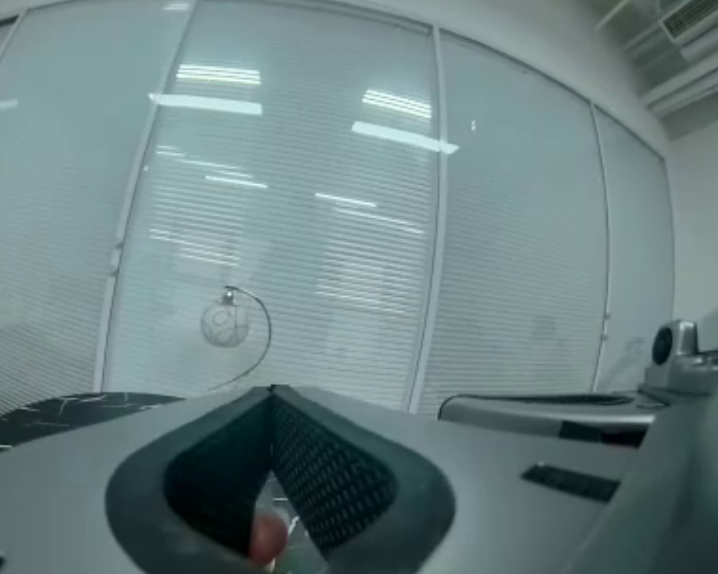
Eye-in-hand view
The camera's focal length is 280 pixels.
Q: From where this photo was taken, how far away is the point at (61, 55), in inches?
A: Estimated at 21.5 in.
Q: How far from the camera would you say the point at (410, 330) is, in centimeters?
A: Close to 104.5 cm.
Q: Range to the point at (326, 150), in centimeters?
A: The point at (326, 150) sits about 93.1 cm away.
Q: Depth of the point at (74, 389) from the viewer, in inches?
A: Roughly 26.9 in.
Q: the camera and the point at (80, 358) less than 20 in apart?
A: no
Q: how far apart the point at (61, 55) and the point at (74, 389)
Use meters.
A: It's about 1.477 m.
